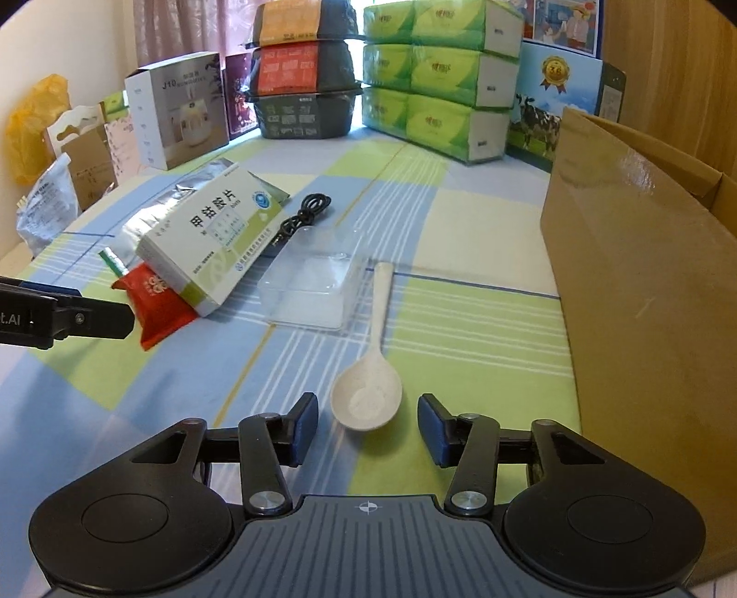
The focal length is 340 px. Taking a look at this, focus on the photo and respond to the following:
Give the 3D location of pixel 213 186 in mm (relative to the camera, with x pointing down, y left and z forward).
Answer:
(-102, 119, 235)

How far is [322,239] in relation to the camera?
0.28m

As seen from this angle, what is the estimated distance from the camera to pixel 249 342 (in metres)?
0.21

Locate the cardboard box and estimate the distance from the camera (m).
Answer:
[645,276], 0.111 m

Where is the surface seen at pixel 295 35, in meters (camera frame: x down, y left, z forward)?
(-0.438, 0.110, 0.392)

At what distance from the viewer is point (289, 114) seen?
1.613ft

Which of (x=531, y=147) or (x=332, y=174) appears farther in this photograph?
(x=531, y=147)

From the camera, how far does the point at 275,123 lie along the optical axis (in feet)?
1.68

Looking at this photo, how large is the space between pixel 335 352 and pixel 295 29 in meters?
0.51

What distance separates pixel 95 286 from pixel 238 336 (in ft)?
0.60

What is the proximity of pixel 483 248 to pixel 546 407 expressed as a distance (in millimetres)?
160

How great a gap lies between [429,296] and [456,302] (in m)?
0.02

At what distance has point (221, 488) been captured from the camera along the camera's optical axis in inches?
5.27

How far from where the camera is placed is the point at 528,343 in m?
0.20

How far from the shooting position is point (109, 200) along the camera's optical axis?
0.40m

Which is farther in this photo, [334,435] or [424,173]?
[424,173]

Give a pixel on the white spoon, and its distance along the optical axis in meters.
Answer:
(369,400), 0.150 meters

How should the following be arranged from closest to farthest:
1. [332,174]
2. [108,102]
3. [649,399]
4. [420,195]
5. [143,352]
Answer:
[649,399], [143,352], [420,195], [332,174], [108,102]

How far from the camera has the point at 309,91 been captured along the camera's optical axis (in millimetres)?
455
